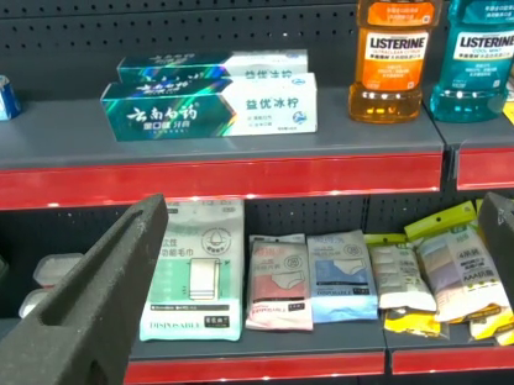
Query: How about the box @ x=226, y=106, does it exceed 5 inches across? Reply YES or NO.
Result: NO
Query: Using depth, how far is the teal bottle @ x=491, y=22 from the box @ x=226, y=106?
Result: 9.7 inches
